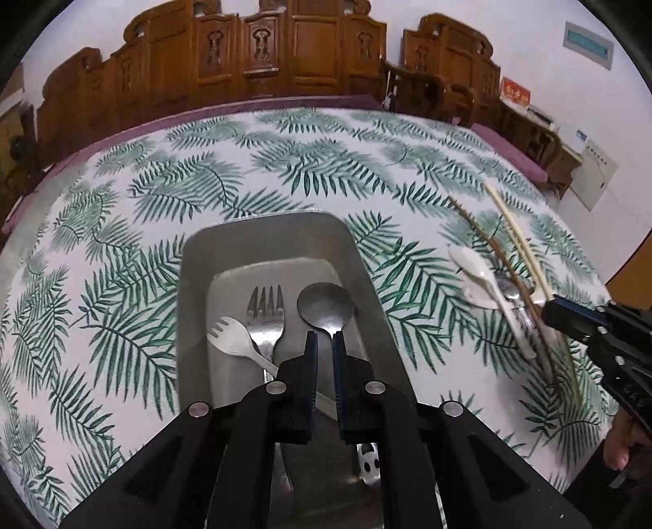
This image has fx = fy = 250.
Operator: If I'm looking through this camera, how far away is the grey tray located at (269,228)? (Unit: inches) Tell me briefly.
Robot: Looks like 7.5 inches.
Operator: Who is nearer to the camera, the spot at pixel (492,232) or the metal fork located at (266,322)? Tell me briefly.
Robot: Looks like the metal fork located at (266,322).
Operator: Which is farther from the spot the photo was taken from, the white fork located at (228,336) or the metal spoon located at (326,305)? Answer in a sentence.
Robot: The metal spoon is further away.
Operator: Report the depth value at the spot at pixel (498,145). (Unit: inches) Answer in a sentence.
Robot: I'd estimate 33.2 inches.
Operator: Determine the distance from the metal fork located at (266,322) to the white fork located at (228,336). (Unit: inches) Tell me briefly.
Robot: Straight line: 1.3 inches.
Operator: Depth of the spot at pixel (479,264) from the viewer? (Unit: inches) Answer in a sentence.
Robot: That's 9.0 inches.
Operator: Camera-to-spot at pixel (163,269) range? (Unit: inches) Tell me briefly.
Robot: Around 8.3 inches.
